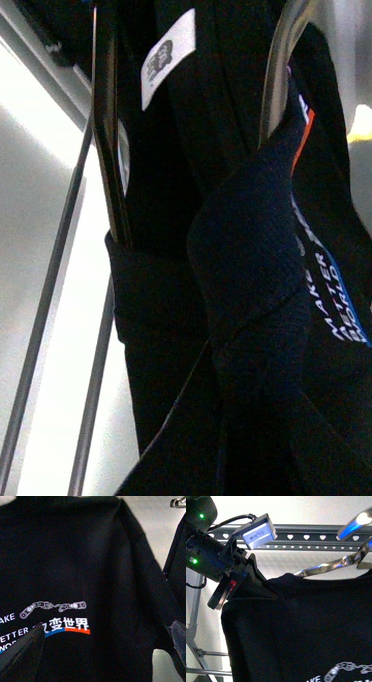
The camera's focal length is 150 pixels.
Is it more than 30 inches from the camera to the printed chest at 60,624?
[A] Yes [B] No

B

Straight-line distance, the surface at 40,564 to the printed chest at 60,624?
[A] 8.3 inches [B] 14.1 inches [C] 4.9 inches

C

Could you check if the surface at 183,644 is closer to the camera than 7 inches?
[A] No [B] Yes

B

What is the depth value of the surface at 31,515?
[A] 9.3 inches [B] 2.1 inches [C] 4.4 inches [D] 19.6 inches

A

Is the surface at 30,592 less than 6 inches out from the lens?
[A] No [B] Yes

A

